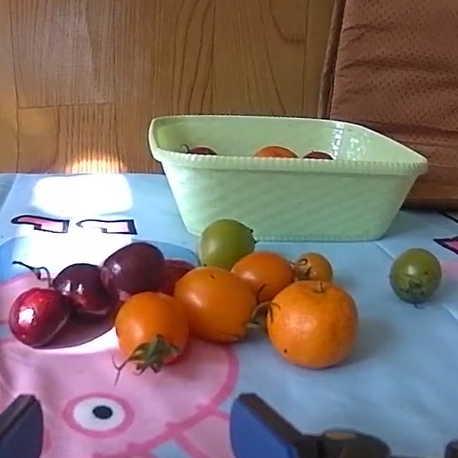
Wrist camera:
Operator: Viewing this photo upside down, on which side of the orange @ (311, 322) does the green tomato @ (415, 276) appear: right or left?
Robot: Left.
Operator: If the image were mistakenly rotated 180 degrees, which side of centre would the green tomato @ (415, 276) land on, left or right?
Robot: Left.
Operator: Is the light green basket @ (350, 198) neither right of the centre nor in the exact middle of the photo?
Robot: No.
